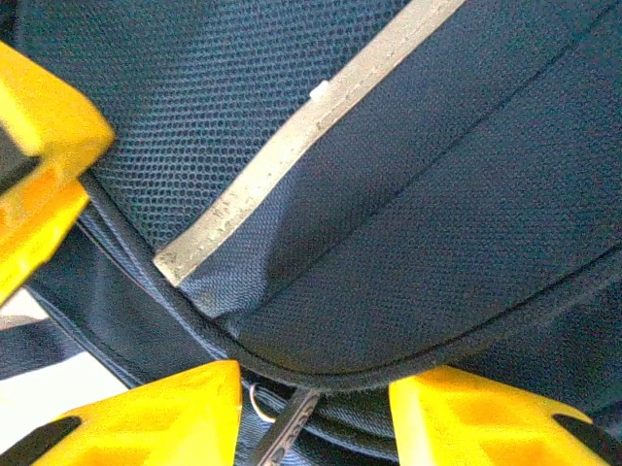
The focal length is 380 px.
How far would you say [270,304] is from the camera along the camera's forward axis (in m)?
0.089

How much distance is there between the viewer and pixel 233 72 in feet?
0.288

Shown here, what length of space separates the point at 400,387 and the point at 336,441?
2.6cm

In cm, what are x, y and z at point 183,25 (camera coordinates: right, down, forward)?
(-3.1, -5.0, 9.1)

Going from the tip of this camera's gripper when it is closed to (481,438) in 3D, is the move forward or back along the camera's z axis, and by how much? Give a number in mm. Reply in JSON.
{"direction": "back", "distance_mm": 36}

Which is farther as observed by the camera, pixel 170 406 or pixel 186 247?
pixel 186 247

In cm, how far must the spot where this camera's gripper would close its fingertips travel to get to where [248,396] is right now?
2.0

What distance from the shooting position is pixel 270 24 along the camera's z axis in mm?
86

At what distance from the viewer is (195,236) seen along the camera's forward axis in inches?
3.57

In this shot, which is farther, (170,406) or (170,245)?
(170,245)

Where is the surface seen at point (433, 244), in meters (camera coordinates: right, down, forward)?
(0.025, 0.002, 0.079)

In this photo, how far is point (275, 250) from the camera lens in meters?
0.086

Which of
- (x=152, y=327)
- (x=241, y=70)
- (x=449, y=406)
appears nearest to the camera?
(x=449, y=406)

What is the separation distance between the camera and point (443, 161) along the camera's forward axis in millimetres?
79

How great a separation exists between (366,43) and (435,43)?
0.047 feet

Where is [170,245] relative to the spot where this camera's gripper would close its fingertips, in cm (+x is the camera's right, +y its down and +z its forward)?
(-3.6, -3.3, 0.1)

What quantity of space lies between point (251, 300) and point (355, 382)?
0.030 meters

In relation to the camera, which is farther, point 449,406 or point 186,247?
point 186,247

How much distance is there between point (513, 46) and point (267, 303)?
77 mm

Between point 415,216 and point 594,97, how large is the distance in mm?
42

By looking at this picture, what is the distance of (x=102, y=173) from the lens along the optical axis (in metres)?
0.094

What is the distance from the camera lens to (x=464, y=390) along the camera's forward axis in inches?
2.84

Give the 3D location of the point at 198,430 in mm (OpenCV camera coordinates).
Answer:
(-19, 33, 63)

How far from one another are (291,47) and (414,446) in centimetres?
8.8

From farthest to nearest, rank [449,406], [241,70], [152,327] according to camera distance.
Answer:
[152,327]
[241,70]
[449,406]

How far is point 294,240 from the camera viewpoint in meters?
0.086

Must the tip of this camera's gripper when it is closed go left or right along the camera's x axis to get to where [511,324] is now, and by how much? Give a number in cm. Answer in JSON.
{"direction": "right", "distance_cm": 3.6}
